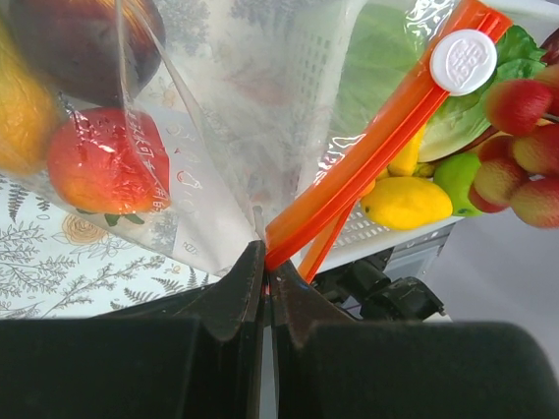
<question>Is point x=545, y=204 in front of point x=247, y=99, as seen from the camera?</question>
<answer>Yes.</answer>
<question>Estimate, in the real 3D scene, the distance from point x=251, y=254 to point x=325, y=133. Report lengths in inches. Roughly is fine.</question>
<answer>8 inches.</answer>
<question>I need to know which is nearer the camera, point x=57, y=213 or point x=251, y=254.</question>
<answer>Point x=251, y=254.</answer>
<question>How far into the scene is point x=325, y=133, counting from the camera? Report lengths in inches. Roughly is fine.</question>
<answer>12 inches.</answer>
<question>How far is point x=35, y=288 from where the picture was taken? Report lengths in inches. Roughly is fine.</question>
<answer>13 inches.</answer>
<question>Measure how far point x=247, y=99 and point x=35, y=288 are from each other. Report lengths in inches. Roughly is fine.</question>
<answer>10 inches.</answer>
